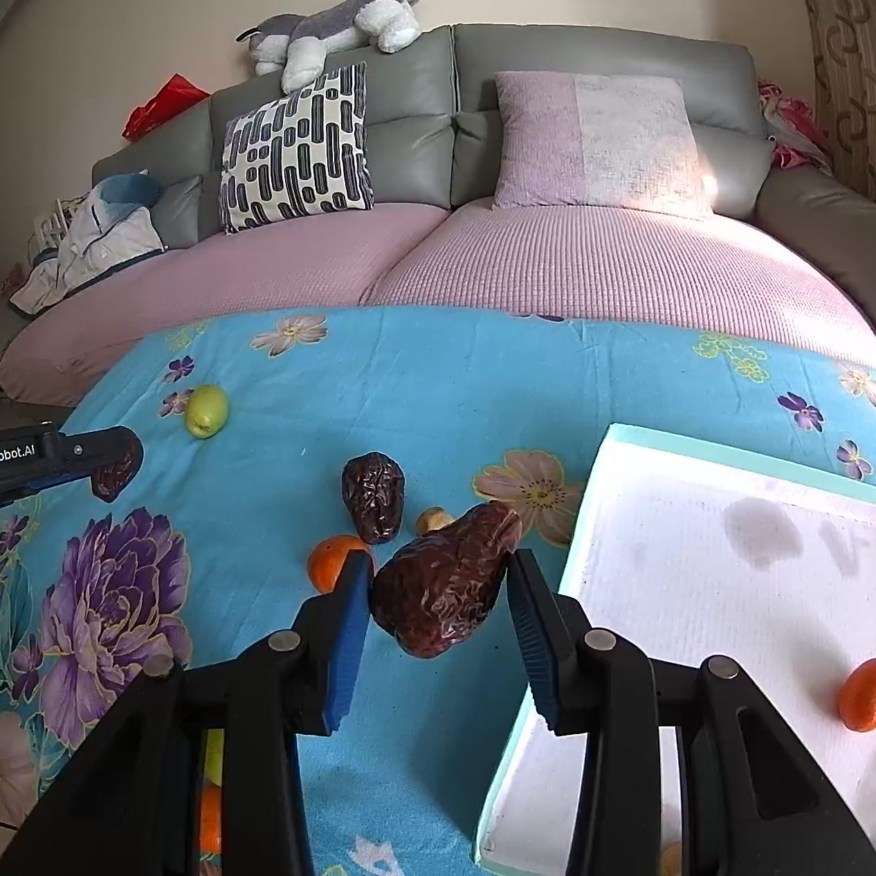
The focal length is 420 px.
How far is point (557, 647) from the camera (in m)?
0.077
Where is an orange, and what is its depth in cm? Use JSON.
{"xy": [328, 555], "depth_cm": 20.6}
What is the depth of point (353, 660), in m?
0.088
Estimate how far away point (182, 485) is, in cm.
28.9
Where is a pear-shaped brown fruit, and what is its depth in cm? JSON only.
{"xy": [436, 589], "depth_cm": 10.7}
